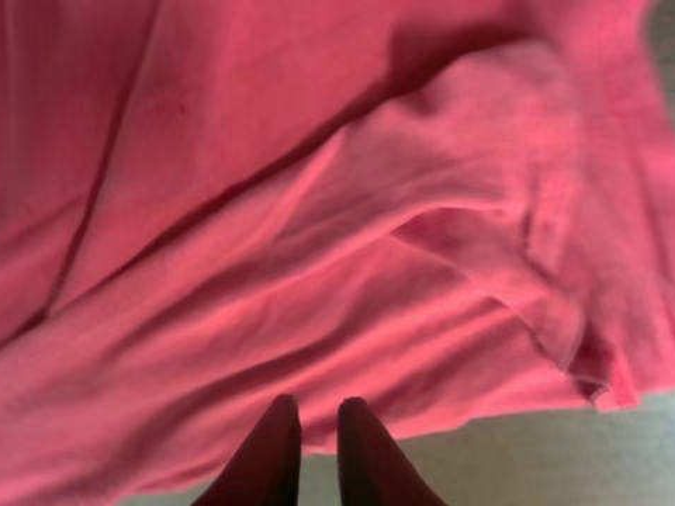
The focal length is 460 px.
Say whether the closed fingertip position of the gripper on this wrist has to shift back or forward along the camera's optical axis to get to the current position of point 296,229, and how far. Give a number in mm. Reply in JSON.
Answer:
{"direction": "forward", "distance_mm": 109}

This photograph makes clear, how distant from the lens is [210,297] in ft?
0.739

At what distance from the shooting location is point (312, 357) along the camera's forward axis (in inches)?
8.89

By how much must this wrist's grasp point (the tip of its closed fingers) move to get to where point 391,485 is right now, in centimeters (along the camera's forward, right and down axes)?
(-3.6, 1.1, -0.5)

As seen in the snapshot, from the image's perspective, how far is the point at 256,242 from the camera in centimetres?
20.9

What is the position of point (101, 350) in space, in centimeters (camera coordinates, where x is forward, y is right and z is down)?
(25.3, -13.4, 5.6)

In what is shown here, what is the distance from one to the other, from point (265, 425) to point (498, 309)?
0.485 feet

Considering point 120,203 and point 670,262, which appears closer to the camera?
point 670,262

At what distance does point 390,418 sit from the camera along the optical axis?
226 mm

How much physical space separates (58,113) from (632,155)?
24.3 cm

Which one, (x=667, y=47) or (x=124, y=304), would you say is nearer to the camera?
(x=667, y=47)

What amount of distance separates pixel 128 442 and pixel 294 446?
24.3 cm

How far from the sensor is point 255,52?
0.180 meters

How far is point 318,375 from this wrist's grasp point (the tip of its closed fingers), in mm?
137

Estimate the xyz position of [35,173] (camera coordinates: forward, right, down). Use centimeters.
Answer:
(22.2, -15.2, -4.0)

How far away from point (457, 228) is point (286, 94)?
89 millimetres

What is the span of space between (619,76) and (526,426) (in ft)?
0.506

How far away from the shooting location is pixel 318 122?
0.185 metres

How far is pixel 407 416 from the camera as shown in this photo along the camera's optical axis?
0.734 ft

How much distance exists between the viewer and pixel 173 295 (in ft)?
0.752

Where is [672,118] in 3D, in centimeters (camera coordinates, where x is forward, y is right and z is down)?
(16.1, 11.6, -4.6)

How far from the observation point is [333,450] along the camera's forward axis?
24.3cm

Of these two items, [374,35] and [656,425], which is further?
[656,425]

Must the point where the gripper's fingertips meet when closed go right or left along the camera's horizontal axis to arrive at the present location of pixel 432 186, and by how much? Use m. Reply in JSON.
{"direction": "right", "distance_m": 0.042}

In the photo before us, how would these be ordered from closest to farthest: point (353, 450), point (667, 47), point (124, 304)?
point (353, 450)
point (667, 47)
point (124, 304)

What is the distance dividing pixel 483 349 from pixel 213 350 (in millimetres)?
134

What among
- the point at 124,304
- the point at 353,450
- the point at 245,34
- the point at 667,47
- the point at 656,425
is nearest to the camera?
the point at 353,450
